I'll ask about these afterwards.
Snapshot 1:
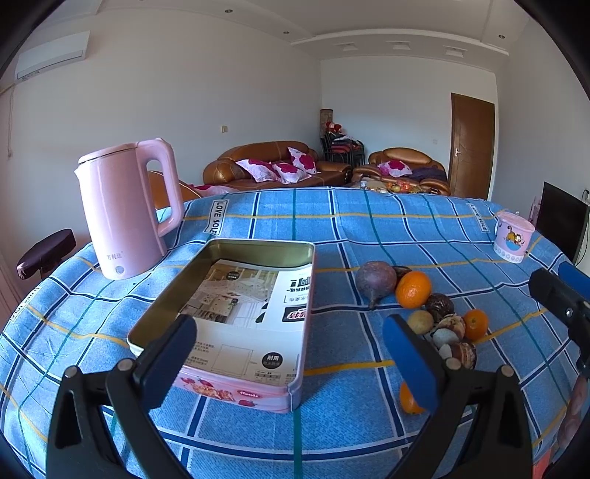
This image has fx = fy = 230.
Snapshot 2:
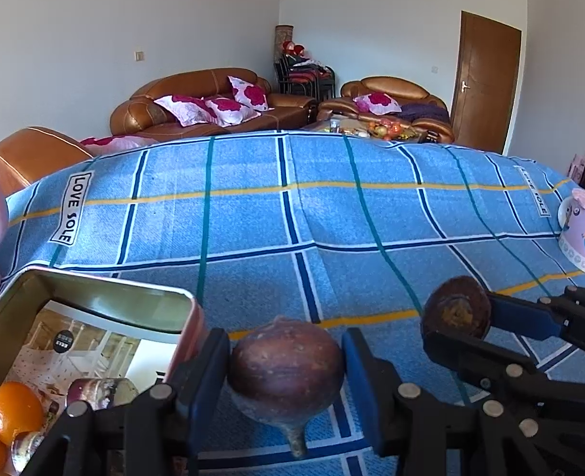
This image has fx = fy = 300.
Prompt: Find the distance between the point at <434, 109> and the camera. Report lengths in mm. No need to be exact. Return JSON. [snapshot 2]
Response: {"value_mm": 2882}

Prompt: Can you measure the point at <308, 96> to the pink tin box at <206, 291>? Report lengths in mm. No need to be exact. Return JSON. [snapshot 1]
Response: {"value_mm": 4334}

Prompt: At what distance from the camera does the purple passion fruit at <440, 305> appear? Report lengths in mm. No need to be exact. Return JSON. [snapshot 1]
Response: {"value_mm": 198}

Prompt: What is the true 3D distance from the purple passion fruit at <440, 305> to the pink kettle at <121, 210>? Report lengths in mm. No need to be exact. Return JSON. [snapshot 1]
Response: {"value_mm": 445}

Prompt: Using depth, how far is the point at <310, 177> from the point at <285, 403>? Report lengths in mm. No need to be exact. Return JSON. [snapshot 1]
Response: {"value_mm": 2805}

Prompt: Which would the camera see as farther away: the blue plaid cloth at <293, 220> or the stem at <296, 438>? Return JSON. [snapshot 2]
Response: {"value": "blue plaid cloth"}

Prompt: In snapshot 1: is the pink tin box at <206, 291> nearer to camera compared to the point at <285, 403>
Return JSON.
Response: {"value": false}

